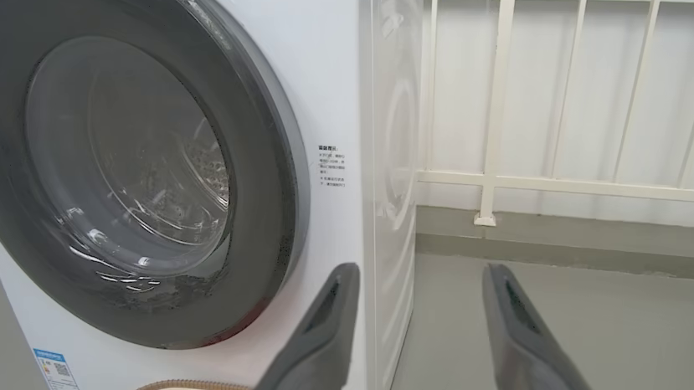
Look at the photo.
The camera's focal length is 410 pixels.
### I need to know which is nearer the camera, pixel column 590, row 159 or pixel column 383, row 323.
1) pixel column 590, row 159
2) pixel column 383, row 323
2)

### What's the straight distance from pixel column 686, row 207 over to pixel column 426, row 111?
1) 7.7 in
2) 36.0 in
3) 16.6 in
2)

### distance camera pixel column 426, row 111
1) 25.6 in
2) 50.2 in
2)

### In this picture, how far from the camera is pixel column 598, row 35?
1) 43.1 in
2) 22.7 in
1)

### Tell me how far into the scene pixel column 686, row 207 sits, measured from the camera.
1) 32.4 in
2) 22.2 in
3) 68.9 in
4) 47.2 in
4)

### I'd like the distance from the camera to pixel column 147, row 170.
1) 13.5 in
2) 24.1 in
2)

